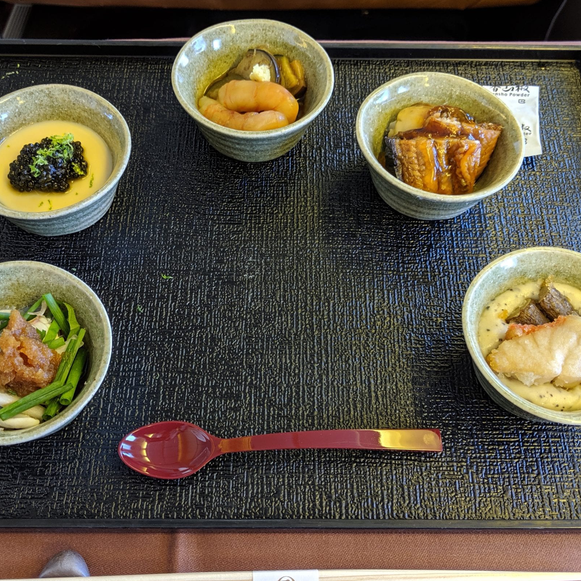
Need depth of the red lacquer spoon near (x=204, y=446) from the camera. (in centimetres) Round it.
About 30 centimetres
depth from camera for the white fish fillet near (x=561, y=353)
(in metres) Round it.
About 0.29 metres
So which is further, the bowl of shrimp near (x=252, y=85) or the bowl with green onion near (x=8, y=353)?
The bowl of shrimp
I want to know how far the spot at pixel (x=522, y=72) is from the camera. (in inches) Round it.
About 16 inches
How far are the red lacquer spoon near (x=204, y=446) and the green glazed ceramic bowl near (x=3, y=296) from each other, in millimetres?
About 105 millimetres
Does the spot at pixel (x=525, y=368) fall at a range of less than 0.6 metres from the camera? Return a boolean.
True
